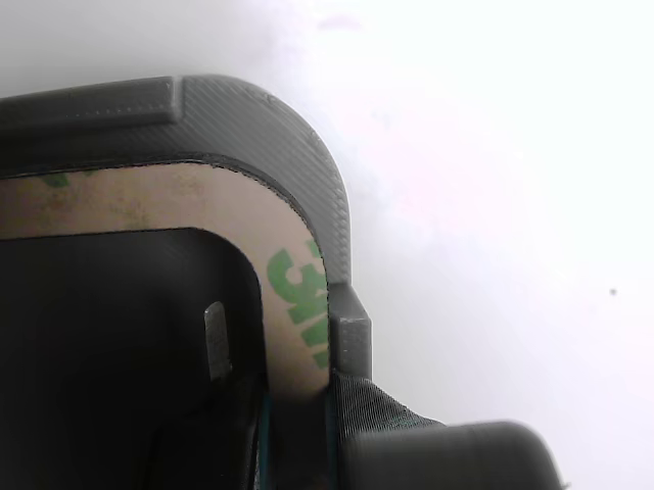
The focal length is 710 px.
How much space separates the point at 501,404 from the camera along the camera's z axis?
22.1cm

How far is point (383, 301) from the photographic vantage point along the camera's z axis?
20.5cm

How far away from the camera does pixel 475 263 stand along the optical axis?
0.21 meters

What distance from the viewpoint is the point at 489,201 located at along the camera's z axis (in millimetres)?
202

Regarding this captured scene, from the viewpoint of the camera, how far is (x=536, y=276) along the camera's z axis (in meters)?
0.21

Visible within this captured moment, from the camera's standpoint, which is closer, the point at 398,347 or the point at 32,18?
the point at 32,18

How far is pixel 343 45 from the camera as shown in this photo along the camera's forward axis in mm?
185

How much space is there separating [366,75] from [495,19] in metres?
0.04

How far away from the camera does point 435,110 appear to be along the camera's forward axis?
0.19 meters

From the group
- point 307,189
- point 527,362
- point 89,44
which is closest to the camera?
point 307,189

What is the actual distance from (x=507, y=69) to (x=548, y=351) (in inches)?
3.57

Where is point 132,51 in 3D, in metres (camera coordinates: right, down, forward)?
(-0.056, -0.057, 0.176)

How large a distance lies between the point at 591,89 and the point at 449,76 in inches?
1.84

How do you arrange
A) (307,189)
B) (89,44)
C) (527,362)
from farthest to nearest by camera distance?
(527,362), (89,44), (307,189)

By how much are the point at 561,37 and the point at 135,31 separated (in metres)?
0.12

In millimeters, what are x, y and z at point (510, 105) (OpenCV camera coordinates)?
(50, -45, 195)

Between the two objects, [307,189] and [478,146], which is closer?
[307,189]

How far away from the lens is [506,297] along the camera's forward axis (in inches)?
8.30

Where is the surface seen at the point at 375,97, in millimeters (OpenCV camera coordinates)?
(10, -45, 190)

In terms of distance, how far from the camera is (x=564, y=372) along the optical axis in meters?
0.22

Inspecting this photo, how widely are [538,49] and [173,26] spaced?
10.5cm

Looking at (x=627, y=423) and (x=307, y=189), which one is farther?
(x=627, y=423)

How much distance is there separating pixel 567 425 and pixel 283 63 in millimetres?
151
